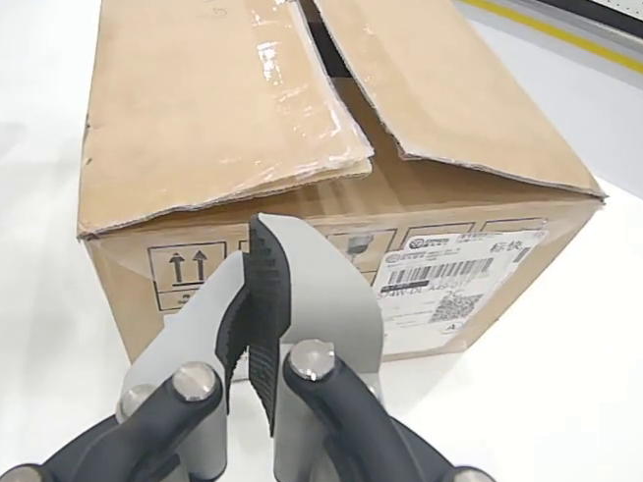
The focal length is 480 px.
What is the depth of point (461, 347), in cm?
33.6
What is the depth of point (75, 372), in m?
0.317
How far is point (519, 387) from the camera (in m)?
0.330
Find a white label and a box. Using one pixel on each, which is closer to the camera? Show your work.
White label: pixel (428, 287), depth ≈ 25.8 cm
Box: pixel (297, 71), depth ≈ 22.1 cm
Depths: 22.1 < 25.8
Answer: box
